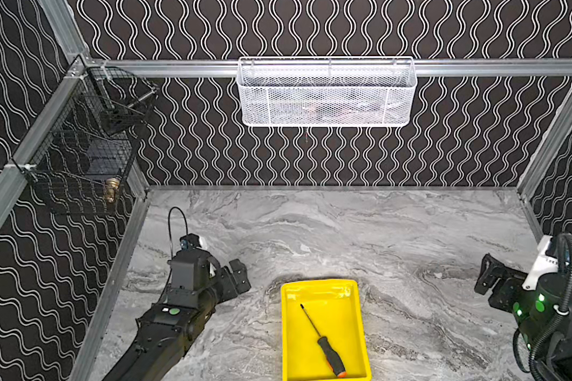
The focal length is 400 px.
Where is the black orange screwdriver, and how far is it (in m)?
(332, 360), 0.876 m
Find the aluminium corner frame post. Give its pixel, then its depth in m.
(562, 128), 1.067 m
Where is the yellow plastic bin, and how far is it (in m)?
(334, 308), 0.965 m
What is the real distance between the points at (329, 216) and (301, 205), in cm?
9.2
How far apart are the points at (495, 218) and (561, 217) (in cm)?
16.4
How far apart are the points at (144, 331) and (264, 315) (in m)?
0.413
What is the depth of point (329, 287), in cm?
97.8
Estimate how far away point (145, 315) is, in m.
0.630
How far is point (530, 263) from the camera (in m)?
1.062
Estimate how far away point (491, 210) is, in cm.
118.1
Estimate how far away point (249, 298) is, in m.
0.995
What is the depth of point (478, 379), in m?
0.872
